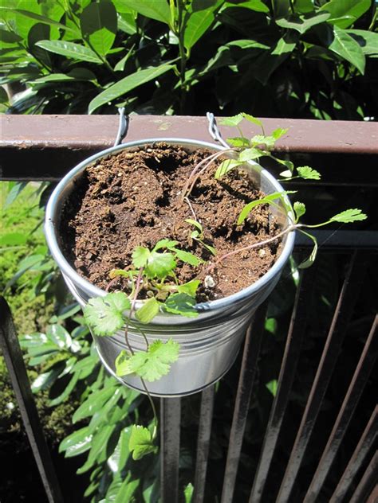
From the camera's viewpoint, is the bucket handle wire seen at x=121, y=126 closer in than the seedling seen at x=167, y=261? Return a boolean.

False

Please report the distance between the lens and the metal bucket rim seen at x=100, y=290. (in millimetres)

About 482 millimetres.

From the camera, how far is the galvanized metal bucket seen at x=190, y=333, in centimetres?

About 49.8 centimetres.

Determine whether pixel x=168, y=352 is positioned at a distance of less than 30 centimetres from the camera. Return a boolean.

False

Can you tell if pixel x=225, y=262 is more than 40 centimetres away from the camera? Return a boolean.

True

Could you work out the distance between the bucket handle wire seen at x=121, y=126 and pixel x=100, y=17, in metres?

Around 0.188 metres, point to point.

